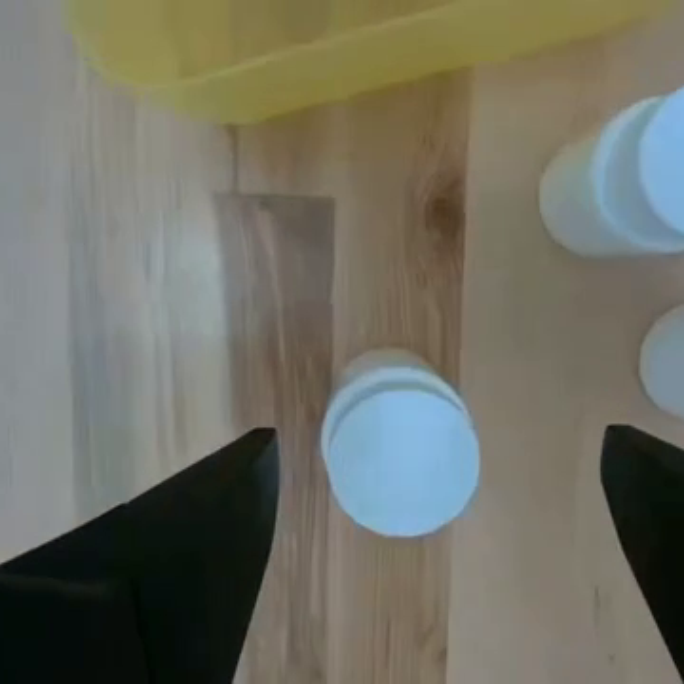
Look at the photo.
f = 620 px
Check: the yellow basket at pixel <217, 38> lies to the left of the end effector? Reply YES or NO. YES
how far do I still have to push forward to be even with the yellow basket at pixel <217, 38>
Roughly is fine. ~5 in
